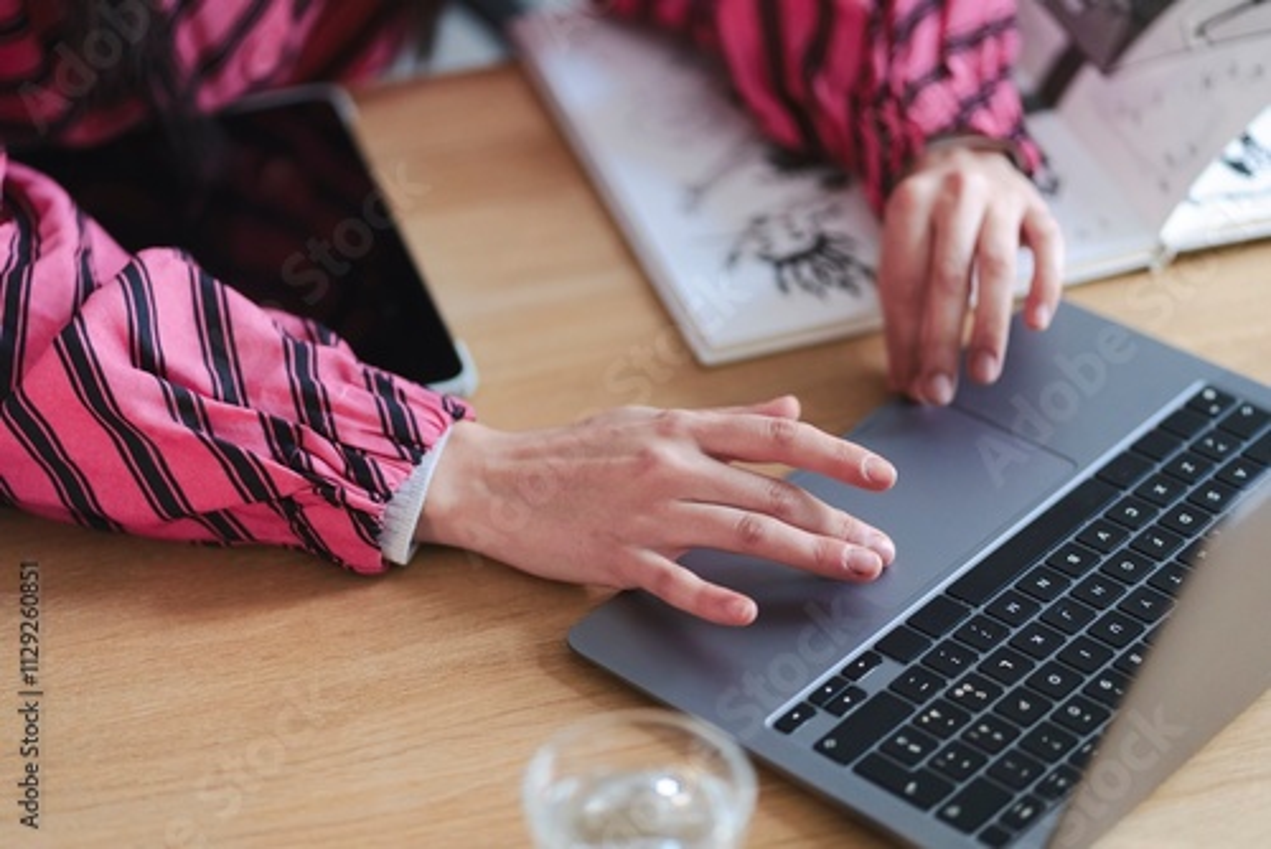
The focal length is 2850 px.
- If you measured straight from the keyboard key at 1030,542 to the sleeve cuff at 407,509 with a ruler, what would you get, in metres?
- About 0.236 meters apart.
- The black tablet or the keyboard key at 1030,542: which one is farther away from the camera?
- The black tablet is deeper.
